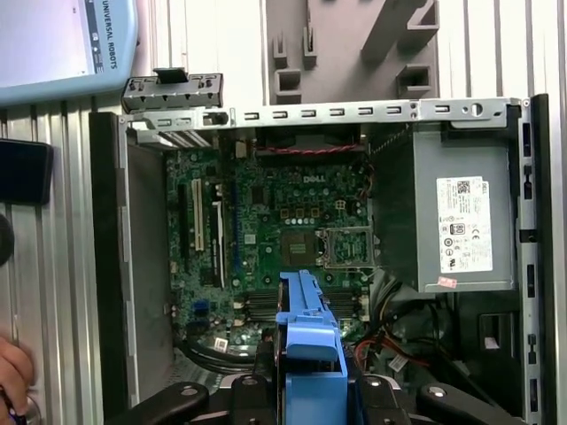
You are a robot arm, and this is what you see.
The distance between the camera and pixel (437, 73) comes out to 44 cm.
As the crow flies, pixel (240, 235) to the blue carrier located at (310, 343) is 31 cm.
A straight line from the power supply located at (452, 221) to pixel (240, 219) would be 24 cm long.
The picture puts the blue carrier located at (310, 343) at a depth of 12 cm.
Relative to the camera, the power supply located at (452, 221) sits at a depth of 29 cm.
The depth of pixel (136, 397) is 28 cm.
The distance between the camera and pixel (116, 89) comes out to 42 cm.
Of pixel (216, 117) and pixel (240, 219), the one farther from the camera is pixel (240, 219).
